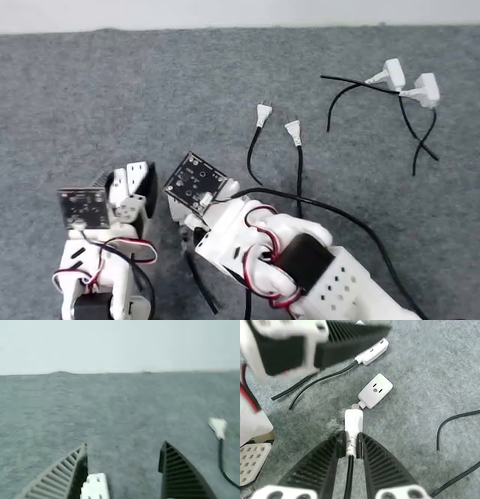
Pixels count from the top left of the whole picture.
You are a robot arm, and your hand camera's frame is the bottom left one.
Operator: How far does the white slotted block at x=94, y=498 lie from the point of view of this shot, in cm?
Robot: 22.1 centimeters
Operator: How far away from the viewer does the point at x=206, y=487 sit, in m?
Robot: 0.089 meters
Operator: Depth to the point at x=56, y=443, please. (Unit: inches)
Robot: 11.9 inches
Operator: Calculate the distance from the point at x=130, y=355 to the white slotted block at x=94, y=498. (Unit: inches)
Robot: 12.6 inches
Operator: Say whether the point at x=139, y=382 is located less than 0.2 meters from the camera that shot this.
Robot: no
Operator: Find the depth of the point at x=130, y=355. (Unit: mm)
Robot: 457 millimeters
